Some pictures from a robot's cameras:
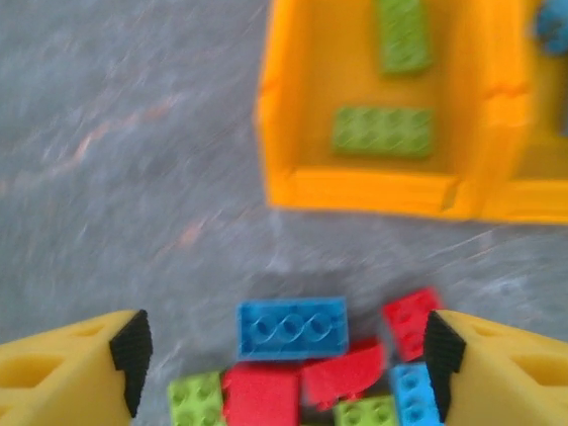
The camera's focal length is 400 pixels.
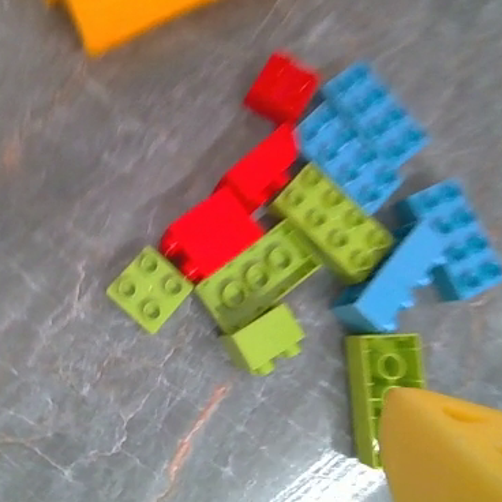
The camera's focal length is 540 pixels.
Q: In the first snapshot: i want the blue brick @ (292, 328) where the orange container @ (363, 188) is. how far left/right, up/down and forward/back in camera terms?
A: Right 4.0cm; up 8.2cm; back 0.6cm.
